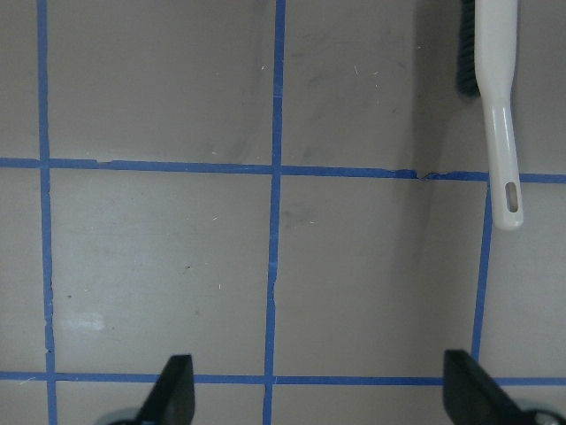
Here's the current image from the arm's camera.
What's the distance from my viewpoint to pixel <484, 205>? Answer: 45.4cm
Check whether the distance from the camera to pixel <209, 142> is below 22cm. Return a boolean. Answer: false
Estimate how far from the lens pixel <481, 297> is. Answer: 46.7cm
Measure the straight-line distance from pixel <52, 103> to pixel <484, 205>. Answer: 47.4cm
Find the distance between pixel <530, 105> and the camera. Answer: 44.3cm
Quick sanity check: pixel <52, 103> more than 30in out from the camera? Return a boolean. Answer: false
